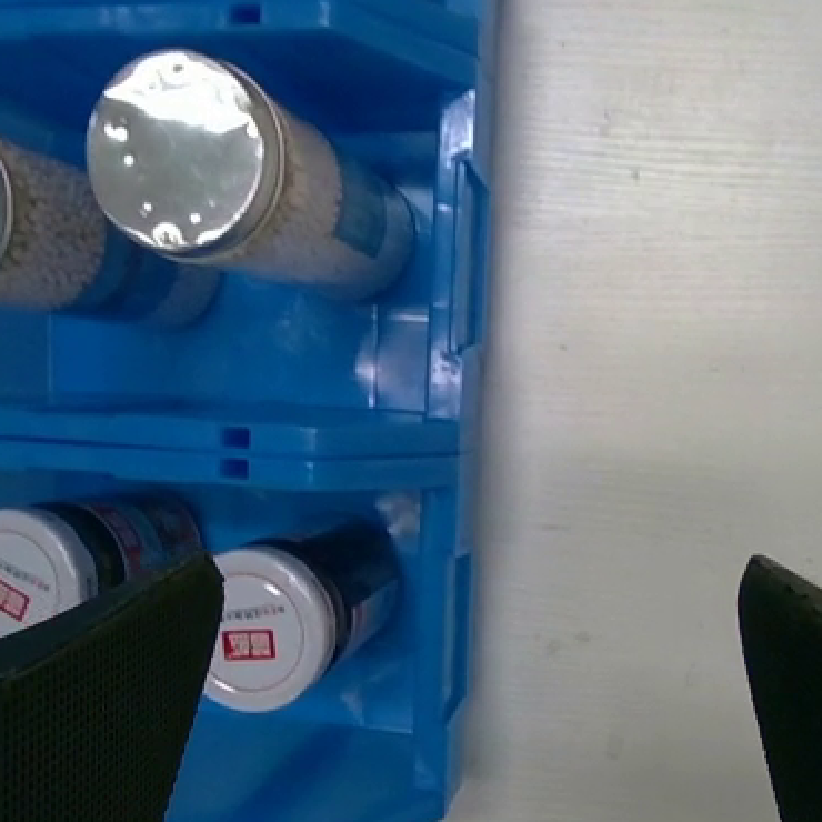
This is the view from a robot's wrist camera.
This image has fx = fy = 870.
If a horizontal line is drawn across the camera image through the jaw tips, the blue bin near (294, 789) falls below it.
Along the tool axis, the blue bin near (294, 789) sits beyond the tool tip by 4.2 cm.
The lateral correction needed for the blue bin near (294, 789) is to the left.
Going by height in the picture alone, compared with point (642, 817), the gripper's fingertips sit higher.
